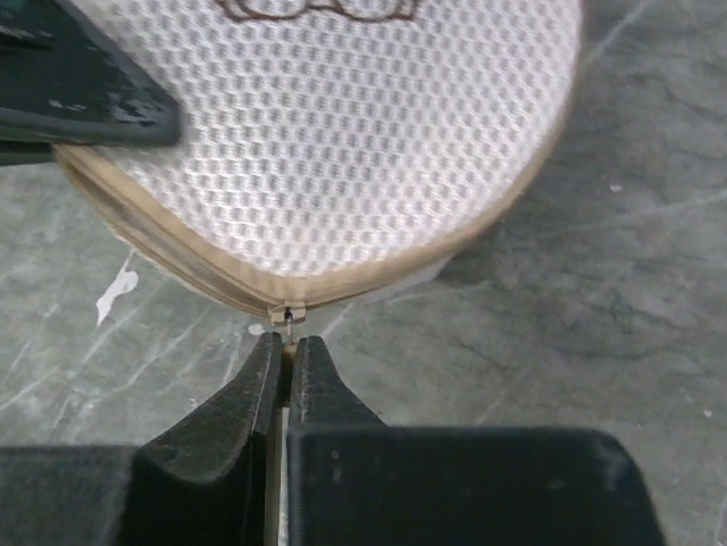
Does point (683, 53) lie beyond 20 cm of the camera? yes
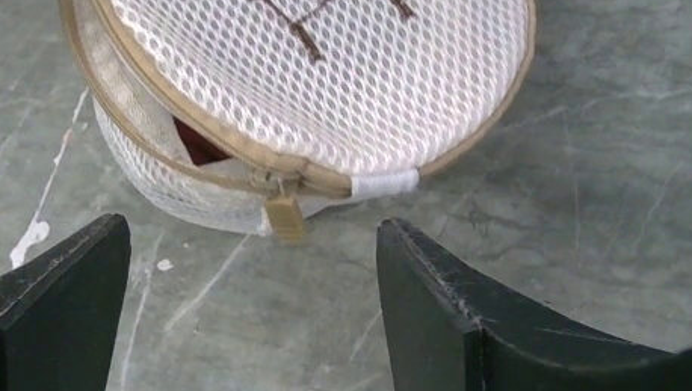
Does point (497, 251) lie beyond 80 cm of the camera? no
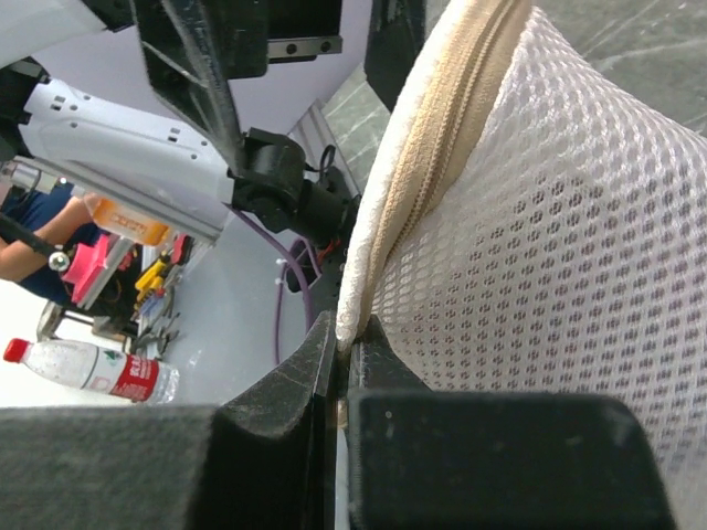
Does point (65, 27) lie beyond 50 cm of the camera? no
